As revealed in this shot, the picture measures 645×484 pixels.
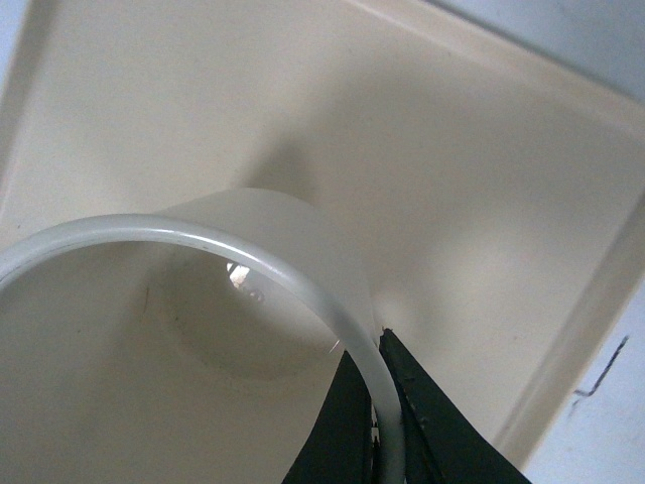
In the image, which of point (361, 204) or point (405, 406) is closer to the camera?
point (405, 406)

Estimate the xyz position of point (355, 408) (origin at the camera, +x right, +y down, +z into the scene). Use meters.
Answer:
(0.006, 0.029, 0.070)

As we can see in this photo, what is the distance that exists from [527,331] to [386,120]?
12.1 centimetres

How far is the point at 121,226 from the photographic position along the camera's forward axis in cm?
6.6

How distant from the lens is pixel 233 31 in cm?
18.5

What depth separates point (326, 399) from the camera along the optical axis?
0.239 ft

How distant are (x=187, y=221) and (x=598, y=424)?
224mm

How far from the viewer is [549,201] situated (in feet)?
0.604

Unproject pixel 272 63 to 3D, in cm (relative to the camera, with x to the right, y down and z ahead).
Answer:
(-2.4, -8.6, 18.7)

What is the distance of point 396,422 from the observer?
7.3cm

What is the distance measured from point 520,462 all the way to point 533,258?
104mm

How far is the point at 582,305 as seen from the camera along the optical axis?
0.183m

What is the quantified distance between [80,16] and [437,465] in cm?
22.8

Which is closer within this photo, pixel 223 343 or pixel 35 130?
pixel 223 343

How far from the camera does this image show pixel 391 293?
0.636 feet

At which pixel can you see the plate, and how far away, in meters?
[475, 203], 0.186 meters

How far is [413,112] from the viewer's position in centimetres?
18.4

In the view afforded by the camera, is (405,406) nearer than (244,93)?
Yes
